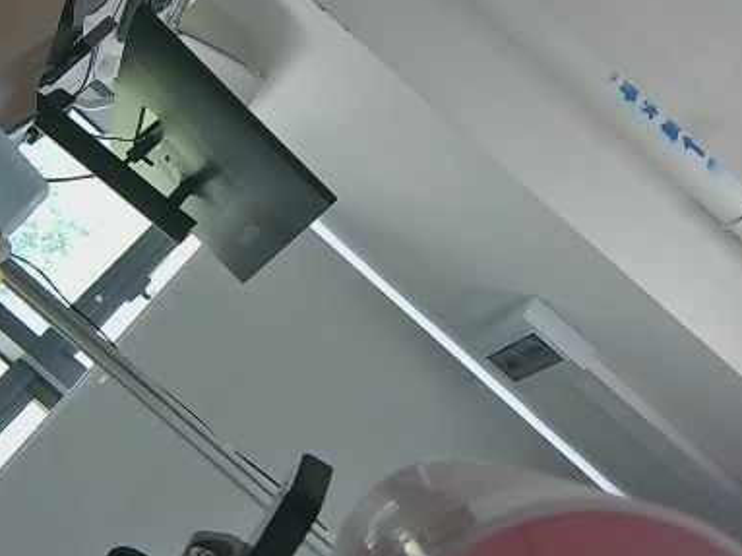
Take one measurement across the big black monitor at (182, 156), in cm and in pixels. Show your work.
True span ≈ 31.1 cm
Edges: (116, 90), (277, 253)
Span in pixels = √((277 - 116)² + (253 - 90)²) = 229 px
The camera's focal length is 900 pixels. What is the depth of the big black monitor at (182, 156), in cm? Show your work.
Distance = focal length × true span / span in pixels = 900 × 31.1 / 229 = 122.2 cm
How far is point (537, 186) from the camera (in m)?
2.40
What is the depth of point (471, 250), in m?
2.65
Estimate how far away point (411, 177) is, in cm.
260.1
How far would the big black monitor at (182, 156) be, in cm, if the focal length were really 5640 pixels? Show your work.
Distance = focal length × true span / span in pixels = 5640 × 31.1 / 229 = 766.0 cm
